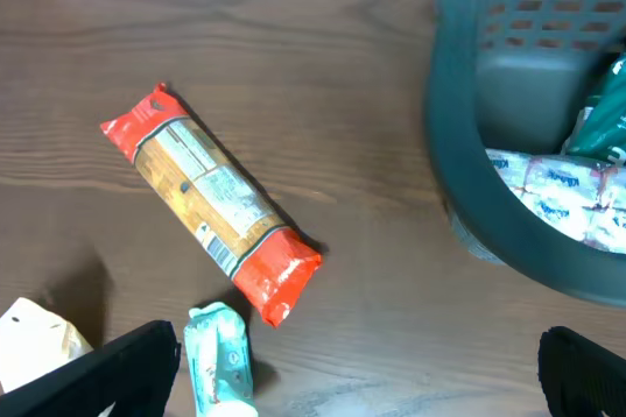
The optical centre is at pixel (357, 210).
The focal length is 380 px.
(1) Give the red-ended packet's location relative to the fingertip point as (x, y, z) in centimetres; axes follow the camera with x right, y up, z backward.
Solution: (-9.7, -0.7, -28.0)
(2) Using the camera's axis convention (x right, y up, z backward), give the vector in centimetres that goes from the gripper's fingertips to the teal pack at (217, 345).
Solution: (-13.1, -9.4, -25.9)
